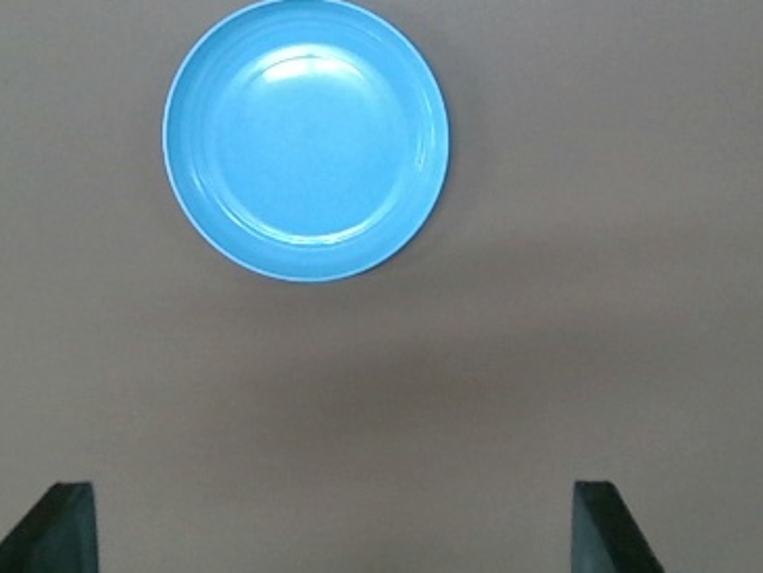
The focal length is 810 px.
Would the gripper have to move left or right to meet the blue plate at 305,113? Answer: left
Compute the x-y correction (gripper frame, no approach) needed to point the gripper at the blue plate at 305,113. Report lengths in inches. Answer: left by 1.9 in and up by 3.3 in
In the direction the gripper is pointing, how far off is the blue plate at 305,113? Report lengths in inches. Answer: 16.4 in
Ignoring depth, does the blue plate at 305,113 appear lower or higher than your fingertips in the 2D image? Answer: higher
